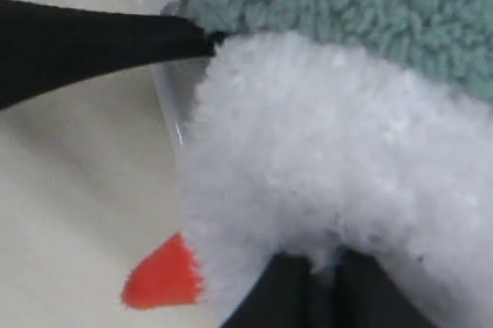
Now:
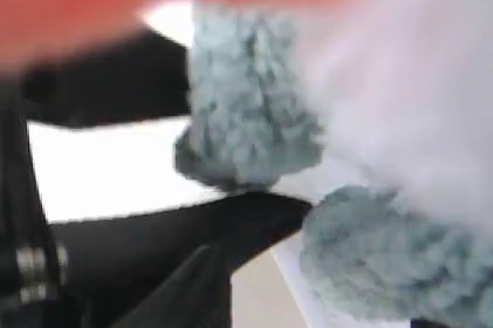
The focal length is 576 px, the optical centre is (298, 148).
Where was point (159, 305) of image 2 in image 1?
on the gripper
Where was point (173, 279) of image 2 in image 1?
on the gripper
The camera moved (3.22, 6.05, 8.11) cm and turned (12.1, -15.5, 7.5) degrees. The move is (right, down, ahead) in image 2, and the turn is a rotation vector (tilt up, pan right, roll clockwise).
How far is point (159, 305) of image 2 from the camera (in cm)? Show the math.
Match in image 1: it moves with the camera, so can't triangulate
Depth by eye ~ 9.0 cm
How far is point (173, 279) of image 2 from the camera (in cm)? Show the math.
Match in image 1: it moves with the camera, so can't triangulate
Depth by eye ~ 9.9 cm
